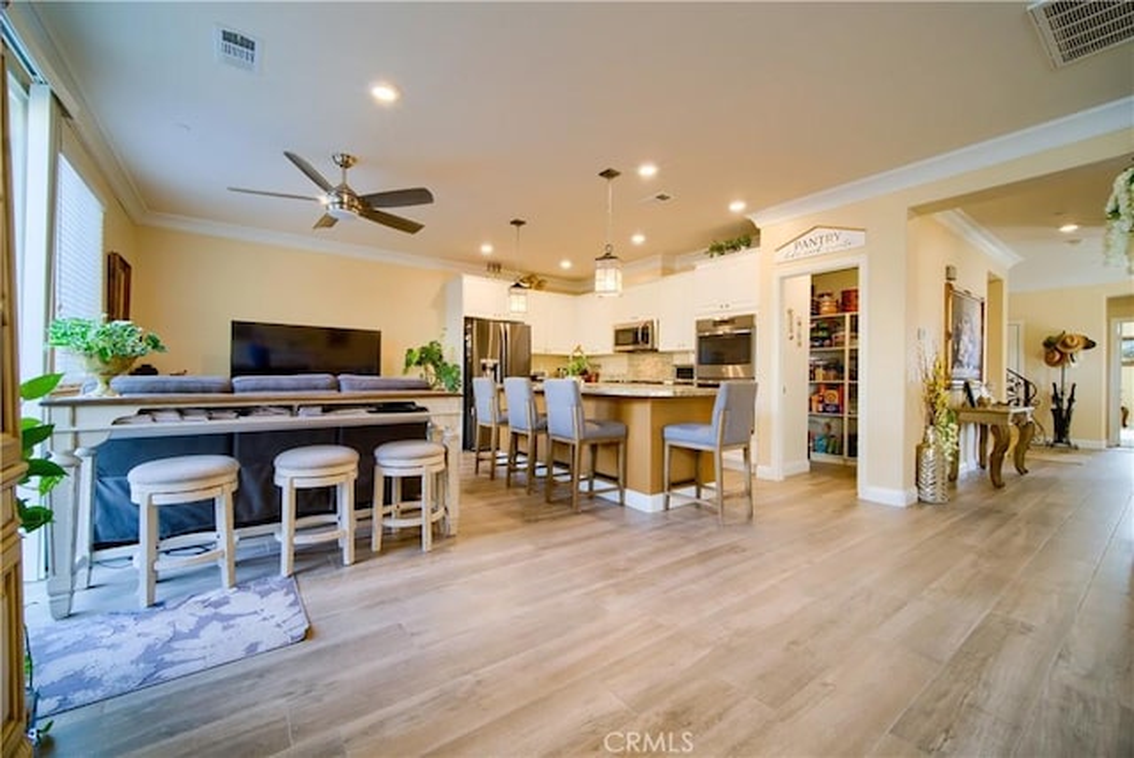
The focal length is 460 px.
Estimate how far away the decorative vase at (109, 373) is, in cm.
209.2
